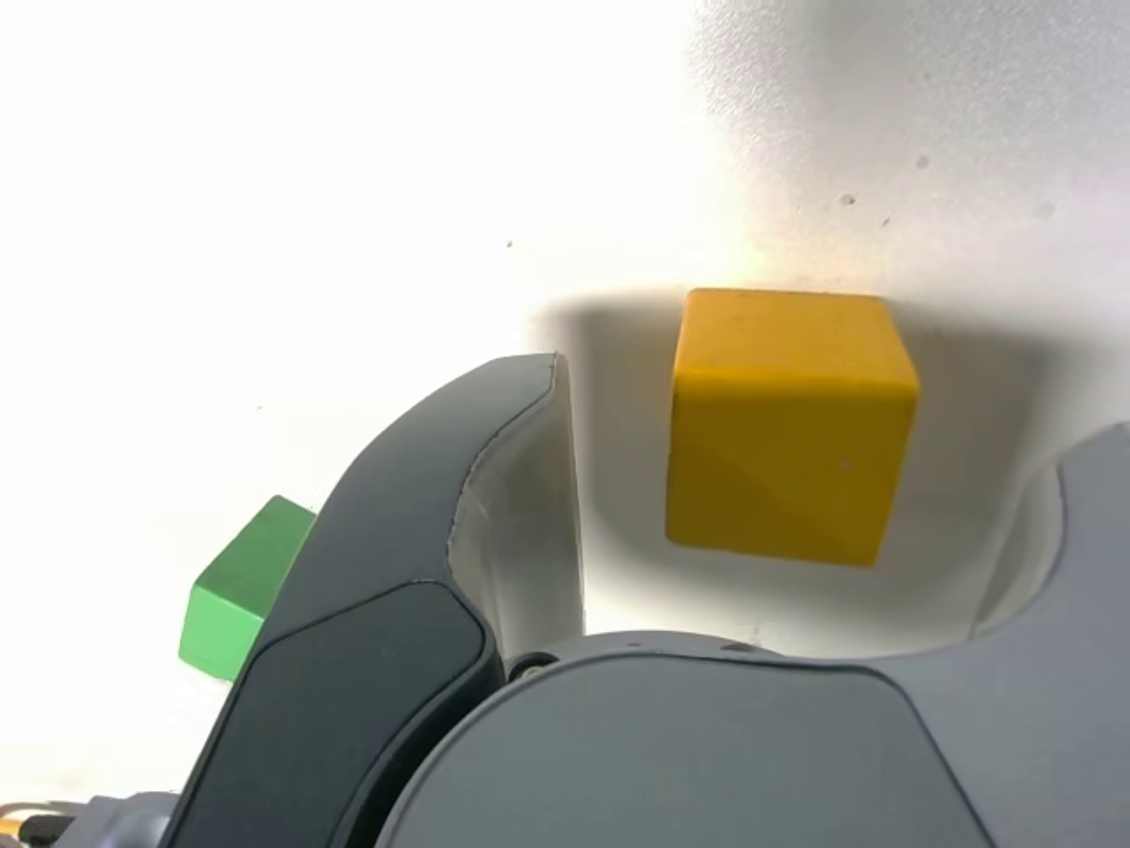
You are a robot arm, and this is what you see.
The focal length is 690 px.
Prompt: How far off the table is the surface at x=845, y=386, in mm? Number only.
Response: 42

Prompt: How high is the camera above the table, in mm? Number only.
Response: 146

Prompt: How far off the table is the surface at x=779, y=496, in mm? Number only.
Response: 45

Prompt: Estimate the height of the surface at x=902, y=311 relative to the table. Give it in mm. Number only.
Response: 0

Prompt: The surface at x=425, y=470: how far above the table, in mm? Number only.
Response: 78

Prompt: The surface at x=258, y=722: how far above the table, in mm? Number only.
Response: 114

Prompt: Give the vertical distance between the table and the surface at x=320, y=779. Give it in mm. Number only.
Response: 118

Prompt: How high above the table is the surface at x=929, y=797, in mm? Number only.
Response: 114

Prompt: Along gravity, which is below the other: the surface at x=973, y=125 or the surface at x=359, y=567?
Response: surface at x=973, y=125

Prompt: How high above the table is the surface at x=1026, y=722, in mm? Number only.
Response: 106

